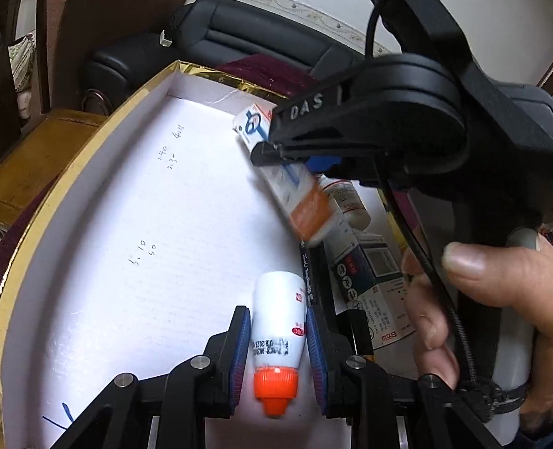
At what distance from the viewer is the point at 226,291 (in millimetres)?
126

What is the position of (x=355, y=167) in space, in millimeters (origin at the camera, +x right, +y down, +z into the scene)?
(51, -38, 160)

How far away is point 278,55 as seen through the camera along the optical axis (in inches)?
43.87

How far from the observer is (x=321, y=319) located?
0.322 feet

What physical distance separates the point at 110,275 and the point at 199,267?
4.7 cm

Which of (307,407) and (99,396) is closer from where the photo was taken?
(99,396)

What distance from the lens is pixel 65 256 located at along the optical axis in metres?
0.090

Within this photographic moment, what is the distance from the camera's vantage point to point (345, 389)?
6.3 cm

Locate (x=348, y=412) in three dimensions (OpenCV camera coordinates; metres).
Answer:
(0.021, 0.054, 0.058)

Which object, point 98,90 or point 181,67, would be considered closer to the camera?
point 181,67

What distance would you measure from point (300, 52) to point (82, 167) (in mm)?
1351

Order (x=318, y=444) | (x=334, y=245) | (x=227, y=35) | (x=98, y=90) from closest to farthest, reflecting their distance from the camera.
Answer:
(x=318, y=444)
(x=334, y=245)
(x=98, y=90)
(x=227, y=35)

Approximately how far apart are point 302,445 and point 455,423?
0.084 m

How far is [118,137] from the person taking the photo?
0.129 metres

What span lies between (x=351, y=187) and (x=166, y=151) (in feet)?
0.463

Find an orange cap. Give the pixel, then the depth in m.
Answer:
(276, 384), 0.086 m

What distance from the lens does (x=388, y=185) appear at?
10.0 cm

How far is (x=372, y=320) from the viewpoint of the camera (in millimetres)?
137
